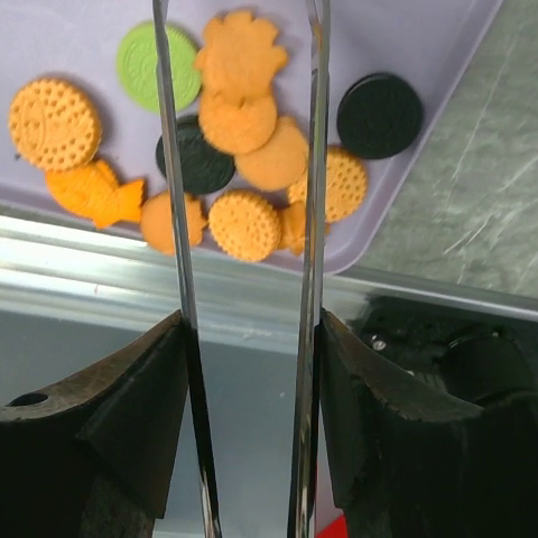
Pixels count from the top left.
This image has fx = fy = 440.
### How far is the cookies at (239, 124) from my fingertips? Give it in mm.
about 123 mm

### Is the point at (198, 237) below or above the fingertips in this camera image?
above

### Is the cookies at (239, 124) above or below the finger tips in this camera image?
above

